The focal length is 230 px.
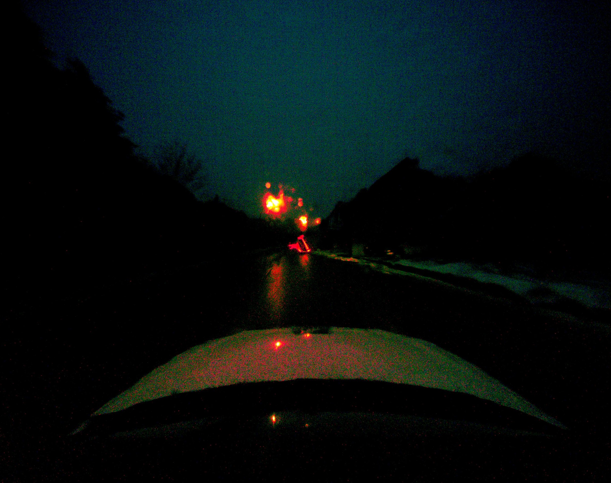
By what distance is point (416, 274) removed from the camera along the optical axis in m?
9.94

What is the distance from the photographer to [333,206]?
35.6 metres

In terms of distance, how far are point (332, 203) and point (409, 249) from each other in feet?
67.4

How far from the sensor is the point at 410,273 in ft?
34.2

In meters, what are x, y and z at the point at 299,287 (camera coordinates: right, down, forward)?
(-0.35, 1.55, 7.66)

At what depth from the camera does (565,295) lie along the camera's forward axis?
559 centimetres

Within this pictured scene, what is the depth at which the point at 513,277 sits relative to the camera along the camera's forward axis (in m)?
7.77

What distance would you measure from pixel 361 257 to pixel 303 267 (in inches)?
326

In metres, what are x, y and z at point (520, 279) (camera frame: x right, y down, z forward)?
(6.84, 1.26, 7.41)

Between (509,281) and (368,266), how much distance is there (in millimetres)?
7400

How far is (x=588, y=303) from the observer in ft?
16.4

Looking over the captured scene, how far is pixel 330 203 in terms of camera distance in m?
36.2

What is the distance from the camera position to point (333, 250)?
30.5 metres

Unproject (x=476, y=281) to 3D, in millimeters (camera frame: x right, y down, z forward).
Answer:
(5795, 1405, 7973)

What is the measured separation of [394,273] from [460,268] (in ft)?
9.25

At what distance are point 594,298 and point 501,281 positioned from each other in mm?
2145

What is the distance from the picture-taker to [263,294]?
679cm

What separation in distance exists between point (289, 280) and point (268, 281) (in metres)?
0.87
